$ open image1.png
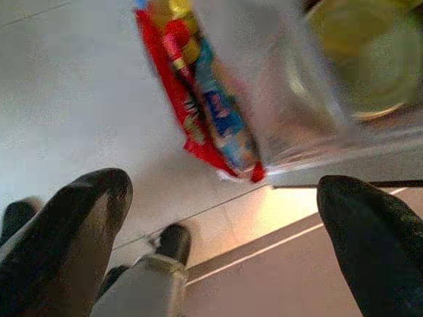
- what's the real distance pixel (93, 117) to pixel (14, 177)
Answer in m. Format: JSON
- {"estimate_m": 0.220}
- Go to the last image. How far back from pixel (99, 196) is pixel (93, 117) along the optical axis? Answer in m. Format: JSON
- {"estimate_m": 0.576}
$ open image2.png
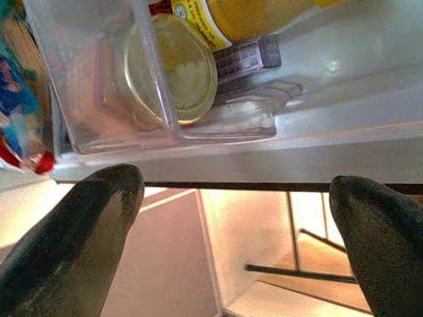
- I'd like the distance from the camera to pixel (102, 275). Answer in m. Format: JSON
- {"estimate_m": 0.072}
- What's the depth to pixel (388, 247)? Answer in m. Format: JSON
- {"estimate_m": 0.070}
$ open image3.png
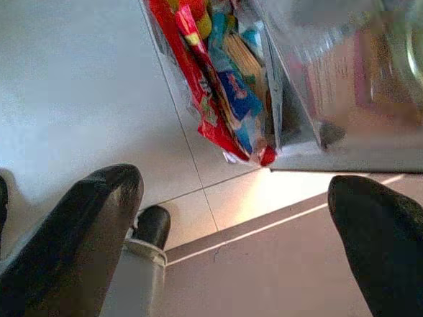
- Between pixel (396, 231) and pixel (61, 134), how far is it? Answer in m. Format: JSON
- {"estimate_m": 0.636}
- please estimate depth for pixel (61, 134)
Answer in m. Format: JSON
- {"estimate_m": 0.594}
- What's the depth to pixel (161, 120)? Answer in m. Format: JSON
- {"estimate_m": 0.614}
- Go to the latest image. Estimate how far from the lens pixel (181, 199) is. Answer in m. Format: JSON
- {"estimate_m": 0.634}
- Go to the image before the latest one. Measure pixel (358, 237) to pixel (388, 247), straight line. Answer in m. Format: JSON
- {"estimate_m": 0.014}
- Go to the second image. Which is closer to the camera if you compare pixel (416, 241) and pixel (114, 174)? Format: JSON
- {"estimate": "pixel (416, 241)"}
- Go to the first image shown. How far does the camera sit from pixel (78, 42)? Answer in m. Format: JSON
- {"estimate_m": 0.650}
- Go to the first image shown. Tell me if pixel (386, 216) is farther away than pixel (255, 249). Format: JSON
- {"estimate": false}
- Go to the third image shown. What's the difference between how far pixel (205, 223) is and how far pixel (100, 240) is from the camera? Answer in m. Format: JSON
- {"estimate_m": 0.570}
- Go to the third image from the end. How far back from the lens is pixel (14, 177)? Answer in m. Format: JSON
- {"estimate_m": 0.640}
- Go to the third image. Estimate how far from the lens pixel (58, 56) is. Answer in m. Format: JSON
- {"estimate_m": 0.578}
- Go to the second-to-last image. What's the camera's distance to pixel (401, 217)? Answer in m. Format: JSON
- {"estimate_m": 0.069}
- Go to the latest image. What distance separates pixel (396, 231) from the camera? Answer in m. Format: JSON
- {"estimate_m": 0.070}
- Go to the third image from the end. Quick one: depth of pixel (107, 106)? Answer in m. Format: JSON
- {"estimate_m": 0.650}
